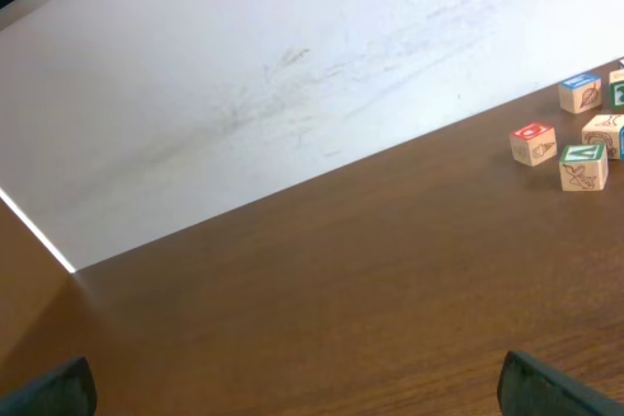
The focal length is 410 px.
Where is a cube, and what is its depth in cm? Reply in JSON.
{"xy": [610, 129], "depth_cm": 36.1}
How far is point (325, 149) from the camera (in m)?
0.619
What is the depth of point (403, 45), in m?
0.538
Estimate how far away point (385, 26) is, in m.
0.527
